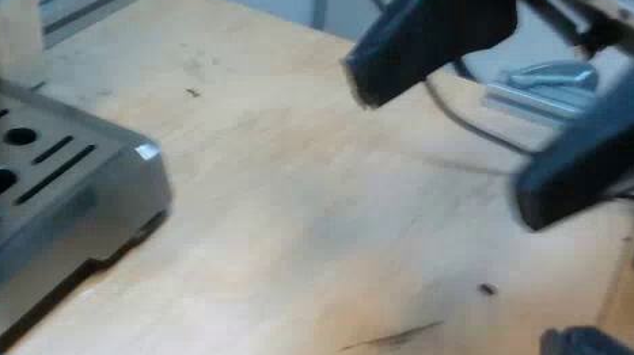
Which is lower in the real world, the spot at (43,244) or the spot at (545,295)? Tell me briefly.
It's the spot at (545,295).
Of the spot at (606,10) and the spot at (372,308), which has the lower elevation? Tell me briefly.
The spot at (372,308) is lower.
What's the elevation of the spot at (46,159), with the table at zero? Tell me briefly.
It's 5.7 centimeters up.
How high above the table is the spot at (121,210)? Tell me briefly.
Its height is 3.6 centimeters.
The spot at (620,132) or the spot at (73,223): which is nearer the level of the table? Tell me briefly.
It's the spot at (73,223).
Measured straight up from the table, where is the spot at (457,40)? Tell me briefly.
Its height is 20.3 centimeters.
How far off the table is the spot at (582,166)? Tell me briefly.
Its height is 21.2 centimeters.
